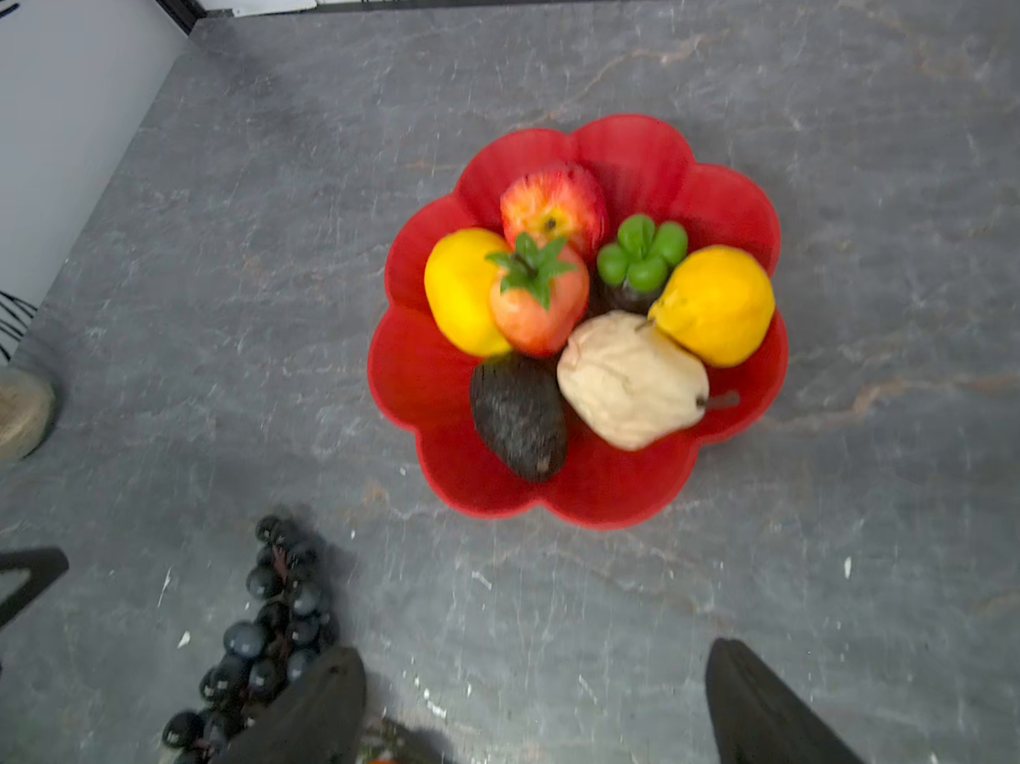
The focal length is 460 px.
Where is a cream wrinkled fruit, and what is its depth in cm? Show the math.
Pixel: (631, 379)
Edges: (569, 336), (687, 428)
Size in the image = sqrt((687 - 569)^2 + (428 - 336)^2) = 150 px
True size: about 8.0 cm
Distance = focal length * true size / size in the image = 460 * 8.0 / 150 = 24.5 cm
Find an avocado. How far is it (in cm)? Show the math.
Pixel: (520, 415)
Edges: (506, 355), (539, 482)
Size in the image = sqrt((539 - 506)^2 + (482 - 355)^2) = 131 px
True size: about 7.1 cm
Distance = focal length * true size / size in the image = 460 * 7.1 / 131 = 24.9 cm
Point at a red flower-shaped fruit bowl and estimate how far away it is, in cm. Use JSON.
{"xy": [617, 142], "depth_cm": 30.8}
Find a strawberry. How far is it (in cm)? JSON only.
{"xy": [537, 304], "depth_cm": 23.9}
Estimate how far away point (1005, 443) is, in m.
0.242
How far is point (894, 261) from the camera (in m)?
0.282
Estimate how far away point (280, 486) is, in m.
0.353
